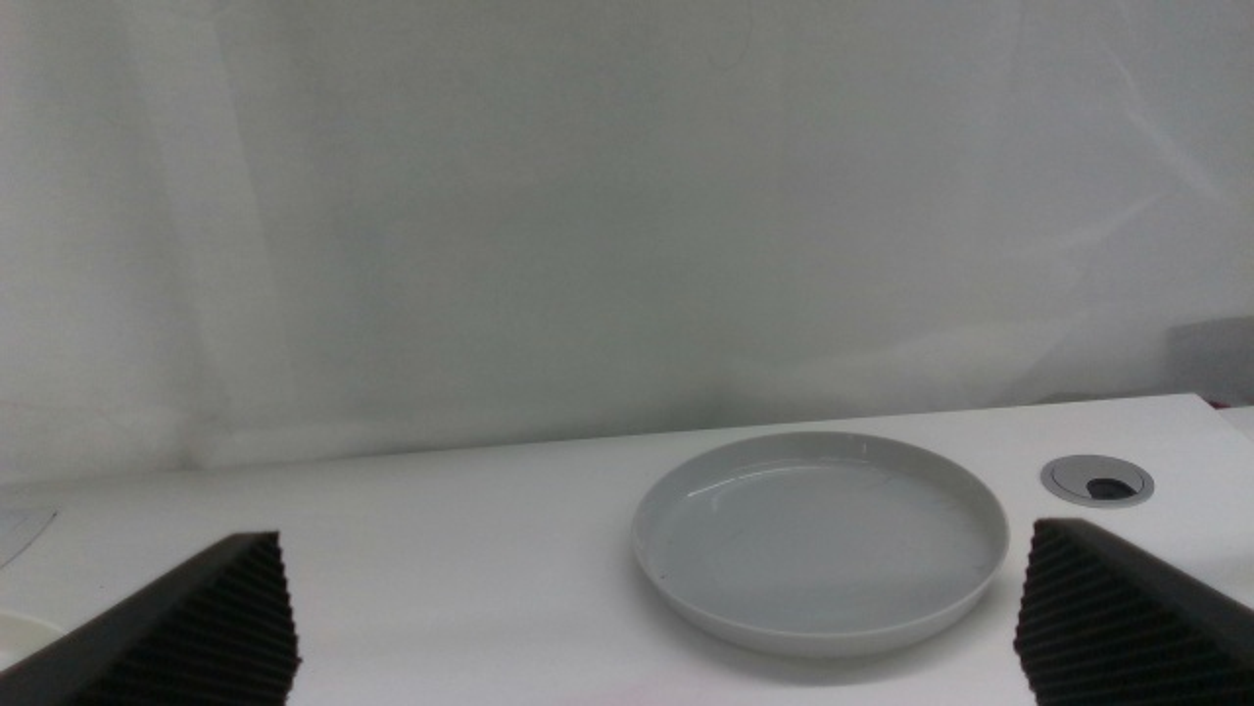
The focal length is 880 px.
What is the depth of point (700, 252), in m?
0.580
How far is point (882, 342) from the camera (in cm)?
61.0
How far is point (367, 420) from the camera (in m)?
0.629
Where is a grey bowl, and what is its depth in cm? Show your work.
Location: (818, 540)
Edge pixels: (633, 545), (1008, 545)
Size in the image = 1008 - 633 = 375 px
Actual size: about 18.3 cm
Depth = focal length * actual size / size in the image = 880 * 18.3 / 375 = 42.9 cm
